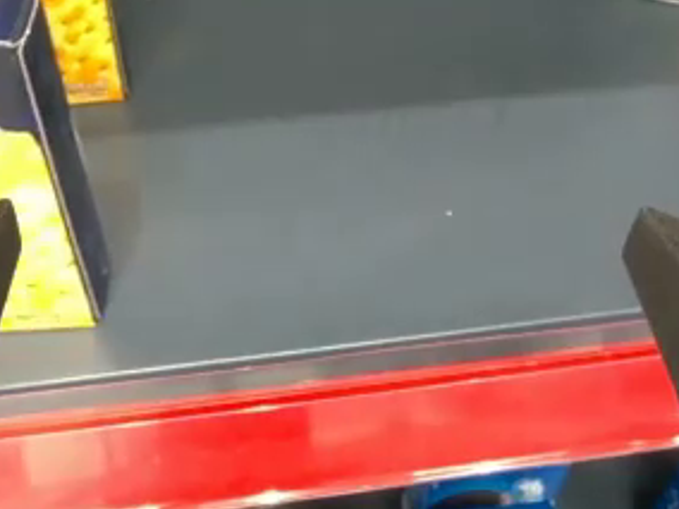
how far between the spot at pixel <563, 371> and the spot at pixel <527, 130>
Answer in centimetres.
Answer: ~11.2 centimetres
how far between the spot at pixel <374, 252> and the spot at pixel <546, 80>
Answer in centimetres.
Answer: ~13.1 centimetres
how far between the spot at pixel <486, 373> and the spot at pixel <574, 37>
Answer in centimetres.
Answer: ~19.6 centimetres
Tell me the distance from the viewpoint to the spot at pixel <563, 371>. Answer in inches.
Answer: Approximately 10.0 inches.
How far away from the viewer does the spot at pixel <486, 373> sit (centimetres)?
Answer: 25.3 centimetres from the camera.
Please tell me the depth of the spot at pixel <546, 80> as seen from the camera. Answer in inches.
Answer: That's 13.8 inches.
